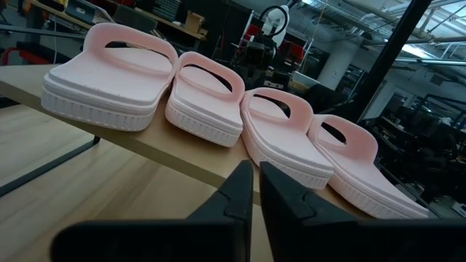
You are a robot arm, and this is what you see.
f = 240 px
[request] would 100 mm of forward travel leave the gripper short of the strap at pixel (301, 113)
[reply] Yep.
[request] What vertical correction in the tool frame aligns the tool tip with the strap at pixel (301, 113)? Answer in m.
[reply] It's 0.032 m down in the gripper's frame.
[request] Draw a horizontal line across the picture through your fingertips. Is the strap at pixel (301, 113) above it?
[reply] Yep.
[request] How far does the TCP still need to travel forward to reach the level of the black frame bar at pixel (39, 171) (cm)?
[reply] That'd be 15.5 cm.
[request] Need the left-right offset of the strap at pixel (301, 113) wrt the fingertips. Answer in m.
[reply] It comes to 0.084 m right.
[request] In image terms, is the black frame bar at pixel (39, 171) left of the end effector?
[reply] Yep.
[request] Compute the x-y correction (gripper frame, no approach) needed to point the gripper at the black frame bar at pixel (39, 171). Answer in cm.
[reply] Go 24.9 cm left and 8.6 cm down.
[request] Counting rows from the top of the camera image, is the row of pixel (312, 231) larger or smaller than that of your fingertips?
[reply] The row number is larger for pixel (312, 231).
